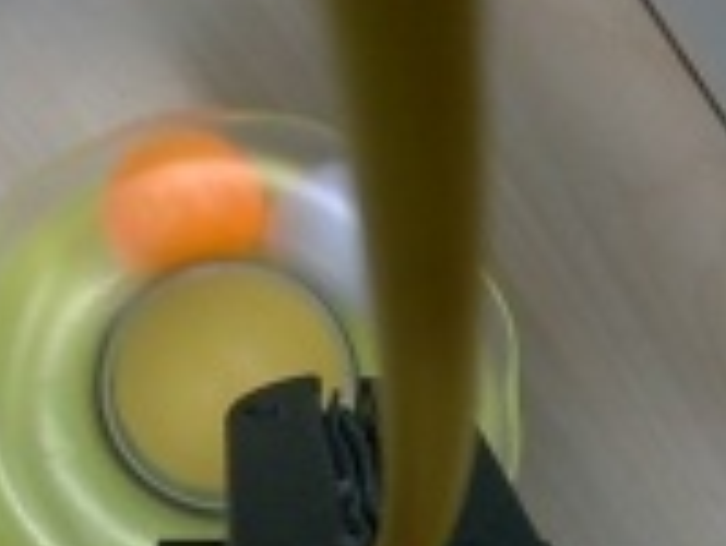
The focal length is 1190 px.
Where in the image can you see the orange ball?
(182, 204)

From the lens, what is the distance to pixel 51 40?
0.219 meters

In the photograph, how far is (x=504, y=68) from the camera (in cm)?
23.6

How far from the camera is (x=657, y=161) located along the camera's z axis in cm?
24.1

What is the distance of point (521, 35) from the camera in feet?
0.779

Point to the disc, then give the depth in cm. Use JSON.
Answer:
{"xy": [19, 428], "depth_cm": 15.8}

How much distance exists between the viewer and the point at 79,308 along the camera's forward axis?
0.162 meters

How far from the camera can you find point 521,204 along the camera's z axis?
23.5 cm

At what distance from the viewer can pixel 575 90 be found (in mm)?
239

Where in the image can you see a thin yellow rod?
[395, 161]

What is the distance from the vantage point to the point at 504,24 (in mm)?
237
